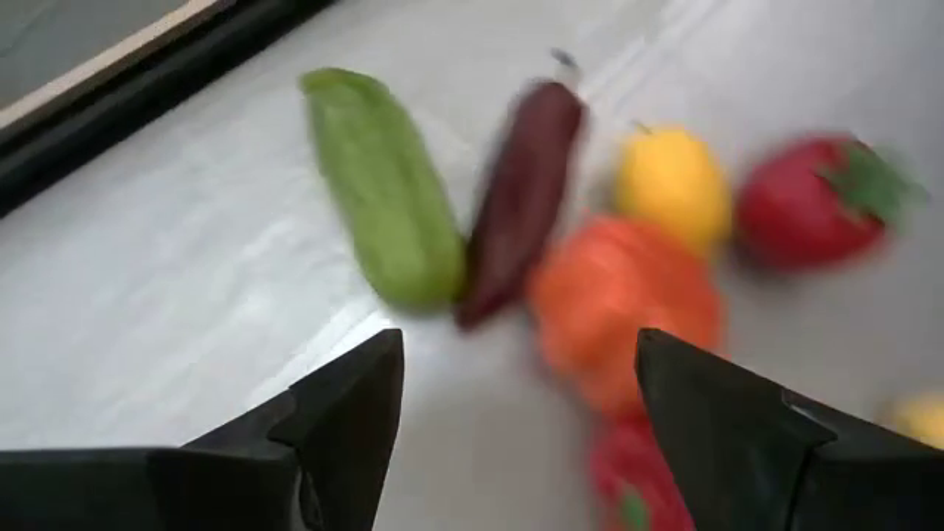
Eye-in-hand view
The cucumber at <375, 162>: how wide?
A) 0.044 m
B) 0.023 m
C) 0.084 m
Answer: A) 0.044 m
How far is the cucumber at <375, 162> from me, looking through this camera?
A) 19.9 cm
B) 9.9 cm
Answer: A) 19.9 cm
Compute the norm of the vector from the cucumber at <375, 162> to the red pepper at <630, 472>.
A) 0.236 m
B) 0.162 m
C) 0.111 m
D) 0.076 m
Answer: B) 0.162 m
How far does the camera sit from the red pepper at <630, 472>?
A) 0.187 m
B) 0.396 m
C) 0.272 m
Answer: A) 0.187 m
